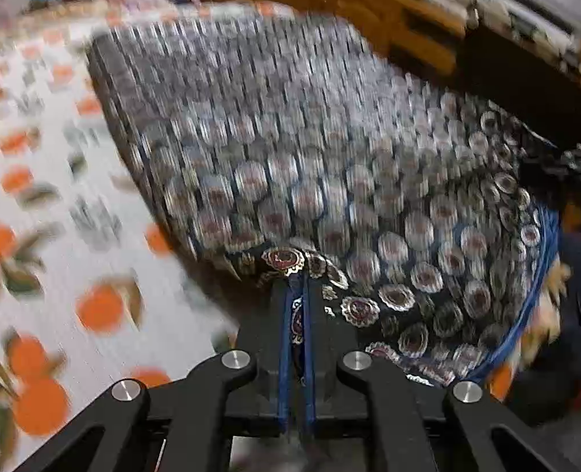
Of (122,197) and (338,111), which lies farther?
(338,111)

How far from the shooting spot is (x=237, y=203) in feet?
0.536

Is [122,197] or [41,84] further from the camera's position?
[41,84]

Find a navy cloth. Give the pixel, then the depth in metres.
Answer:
(306,162), 0.190 metres

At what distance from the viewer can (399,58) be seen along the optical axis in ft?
3.782

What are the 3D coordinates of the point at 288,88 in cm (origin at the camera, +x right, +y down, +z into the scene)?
(-0.2, -11.0, 24.8)

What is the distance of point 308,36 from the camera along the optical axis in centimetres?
31.3

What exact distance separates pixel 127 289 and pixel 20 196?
0.092 m

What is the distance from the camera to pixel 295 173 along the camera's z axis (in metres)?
0.183

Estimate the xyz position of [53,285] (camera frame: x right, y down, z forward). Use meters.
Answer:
(-0.111, 0.025, 0.138)

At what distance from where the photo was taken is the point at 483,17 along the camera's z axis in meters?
1.132

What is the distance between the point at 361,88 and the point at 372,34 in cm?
112.1

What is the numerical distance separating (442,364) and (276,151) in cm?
13.8

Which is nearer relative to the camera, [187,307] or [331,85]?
[187,307]

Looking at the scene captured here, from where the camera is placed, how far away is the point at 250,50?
0.274 m

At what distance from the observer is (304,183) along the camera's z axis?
0.585 ft

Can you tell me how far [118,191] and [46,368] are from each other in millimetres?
104

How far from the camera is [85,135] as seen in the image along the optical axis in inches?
7.73
